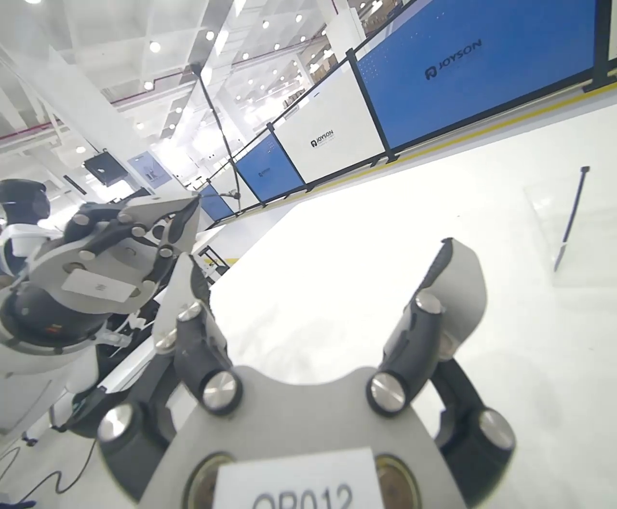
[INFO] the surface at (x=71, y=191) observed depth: 4.74 metres
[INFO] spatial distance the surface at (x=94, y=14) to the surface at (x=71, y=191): 3.71 metres
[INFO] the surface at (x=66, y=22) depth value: 4.17 metres
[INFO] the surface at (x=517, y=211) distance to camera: 0.25 metres
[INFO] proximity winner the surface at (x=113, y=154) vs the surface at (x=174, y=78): the surface at (x=113, y=154)
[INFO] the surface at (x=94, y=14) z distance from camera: 4.38 metres
